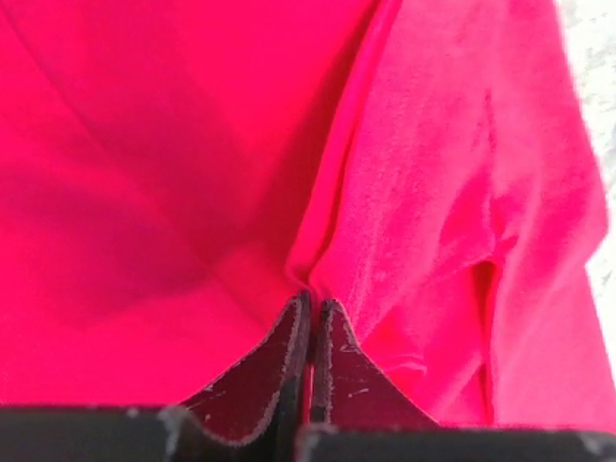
The surface at <603, 286> vs the surface at <273, 267>: is the first one farther from the camera? Yes.
What depth would a depth sensor at the camera report for the surface at <343, 59>? Round it. Around 17 centimeters.
Estimate depth: the surface at <374, 9>. Round it. Around 17 centimeters.
What's the z-distance of the surface at <537, 88> from the camera? Round it. Around 22 centimeters.
